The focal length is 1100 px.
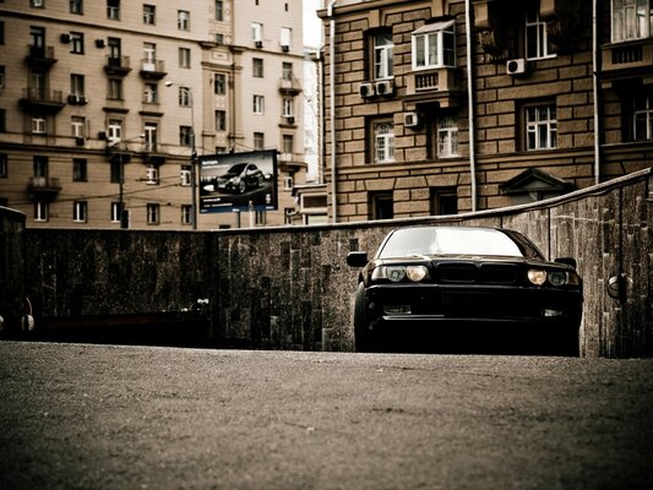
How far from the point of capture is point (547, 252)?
14.8 metres

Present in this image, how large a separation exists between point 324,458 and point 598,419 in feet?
5.80

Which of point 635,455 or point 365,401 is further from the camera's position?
point 365,401

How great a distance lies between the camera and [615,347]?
13018 mm

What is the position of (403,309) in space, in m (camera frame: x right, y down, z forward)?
(0.73, 0.61, 10.51)

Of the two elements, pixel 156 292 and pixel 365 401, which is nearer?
pixel 365 401

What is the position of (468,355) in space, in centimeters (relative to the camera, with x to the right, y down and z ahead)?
(130, 102, 1013)

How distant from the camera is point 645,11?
3066cm

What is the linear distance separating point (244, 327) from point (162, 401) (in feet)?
49.4

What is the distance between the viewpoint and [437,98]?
35.2 metres

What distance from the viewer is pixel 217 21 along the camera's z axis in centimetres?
7532

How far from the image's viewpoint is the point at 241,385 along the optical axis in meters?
8.13

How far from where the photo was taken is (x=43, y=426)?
21.1 ft

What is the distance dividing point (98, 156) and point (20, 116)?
5.45m

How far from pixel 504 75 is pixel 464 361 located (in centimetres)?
2593

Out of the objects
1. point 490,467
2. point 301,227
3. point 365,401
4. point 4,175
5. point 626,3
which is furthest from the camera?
point 4,175

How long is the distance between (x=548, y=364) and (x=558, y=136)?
24.9 meters

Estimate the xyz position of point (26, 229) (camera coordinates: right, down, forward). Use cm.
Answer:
(-541, -28, 1993)

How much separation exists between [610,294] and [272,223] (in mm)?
66825

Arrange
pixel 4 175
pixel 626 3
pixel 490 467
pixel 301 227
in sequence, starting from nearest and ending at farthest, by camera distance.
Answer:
pixel 490 467, pixel 301 227, pixel 626 3, pixel 4 175

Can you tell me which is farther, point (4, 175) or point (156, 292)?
point (4, 175)

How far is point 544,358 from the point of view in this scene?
9723 millimetres

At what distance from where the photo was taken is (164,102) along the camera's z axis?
7252 cm
